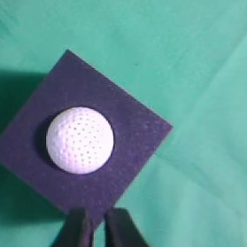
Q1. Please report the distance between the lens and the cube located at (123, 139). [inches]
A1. 10.1 in.

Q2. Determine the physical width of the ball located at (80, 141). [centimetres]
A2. 3.9 cm.

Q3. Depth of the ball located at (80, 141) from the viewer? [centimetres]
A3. 24.6 cm.

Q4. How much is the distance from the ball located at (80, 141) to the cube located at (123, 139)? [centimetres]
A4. 2.7 cm.

